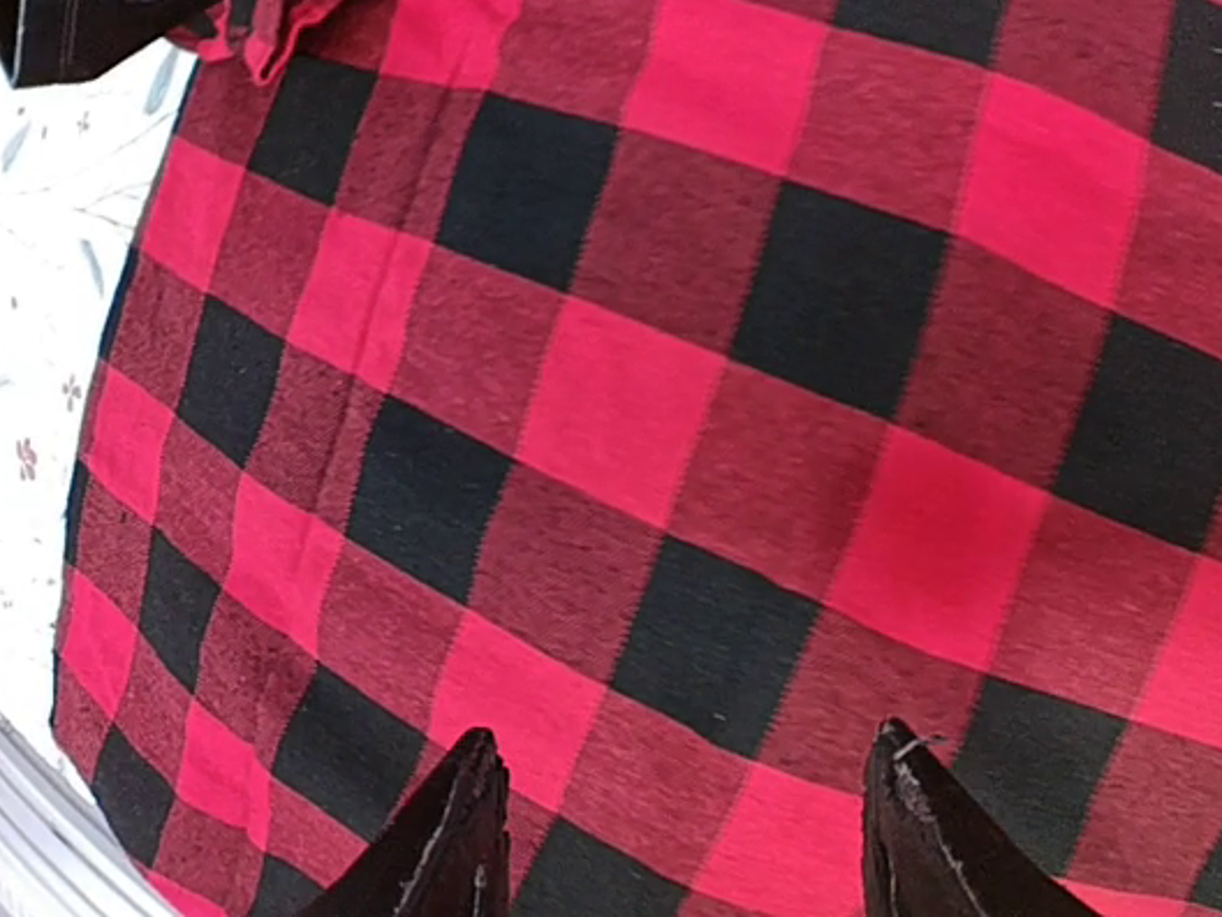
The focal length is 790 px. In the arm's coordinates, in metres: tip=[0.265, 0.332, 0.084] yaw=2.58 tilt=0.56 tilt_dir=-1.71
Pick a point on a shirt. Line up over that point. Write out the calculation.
Shirt: at (748, 309)
Going straight down, the gripper lands at: (765, 620)
Error right in the picture ~ -0.002 m
Error up in the picture ~ 0.067 m
Picture right, in the arm's axes = (cos(yaw), sin(yaw)) = (cos(2.58), sin(2.58)) = (-0.846, 0.533)
Picture up, in the arm's axes = (-sin(yaw), cos(yaw)) = (-0.533, -0.846)
Move = error right * picture right + error up * picture up = -0.002 * (-0.846, 0.533) + 0.067 * (-0.533, -0.846) = (-0.034, -0.058) m
New position = tip + move = (0.265, 0.332) + (-0.034, -0.058) = (0.231, 0.274) m
Distance to move = sqrt((-0.034)**2 + (-0.058)**2) = 0.067 m
Lined up already (within 0.02 m)? 0.067 >= 0.02, so no
